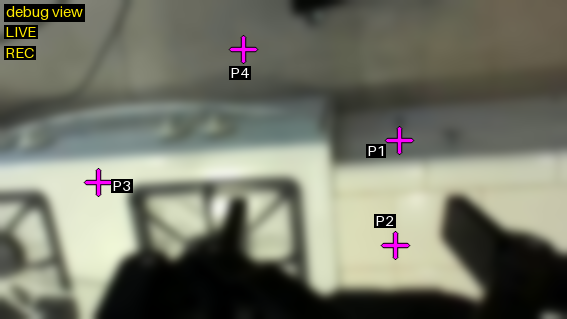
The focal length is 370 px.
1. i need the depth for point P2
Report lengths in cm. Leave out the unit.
51.7
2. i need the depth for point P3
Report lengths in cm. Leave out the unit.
55.6
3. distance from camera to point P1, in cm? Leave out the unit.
64.0
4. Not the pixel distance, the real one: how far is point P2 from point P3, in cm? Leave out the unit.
45.2
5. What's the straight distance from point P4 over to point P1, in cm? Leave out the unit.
58.4
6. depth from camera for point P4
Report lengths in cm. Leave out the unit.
104.4
